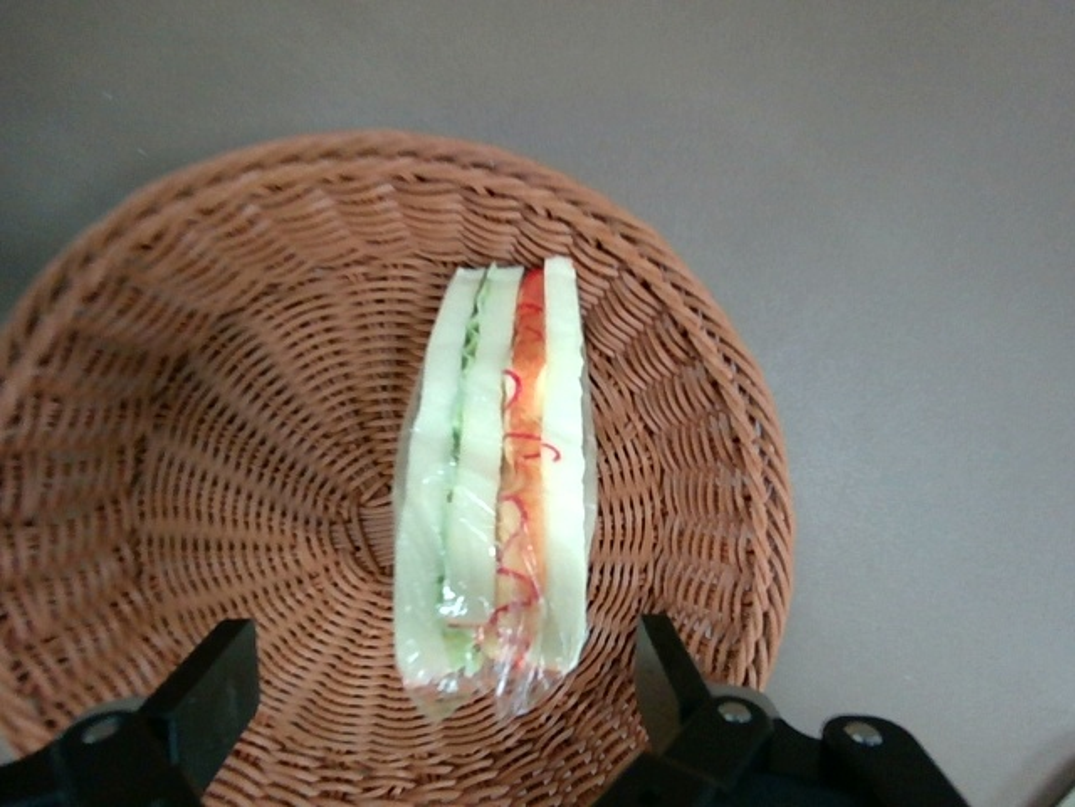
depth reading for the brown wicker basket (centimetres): 26
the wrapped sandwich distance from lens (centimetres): 19
